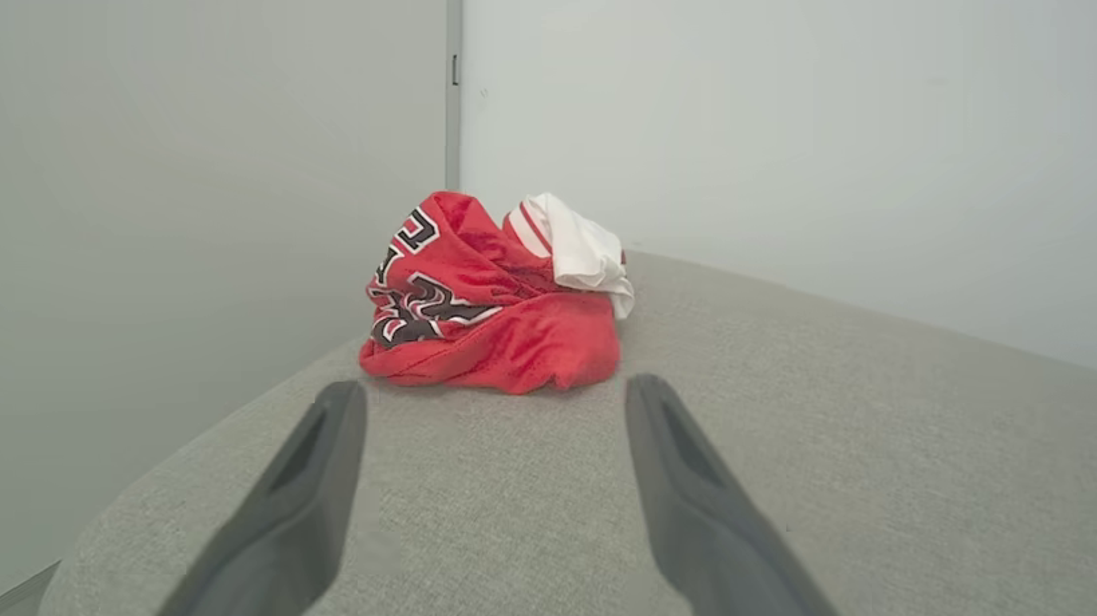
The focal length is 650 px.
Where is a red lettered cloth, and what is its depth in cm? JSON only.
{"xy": [484, 326], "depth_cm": 36.3}
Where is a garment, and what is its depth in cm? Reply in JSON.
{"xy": [556, 232], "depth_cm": 39.6}
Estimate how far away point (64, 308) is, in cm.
51.9
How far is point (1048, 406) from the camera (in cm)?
36.7
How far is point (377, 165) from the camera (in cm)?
78.2
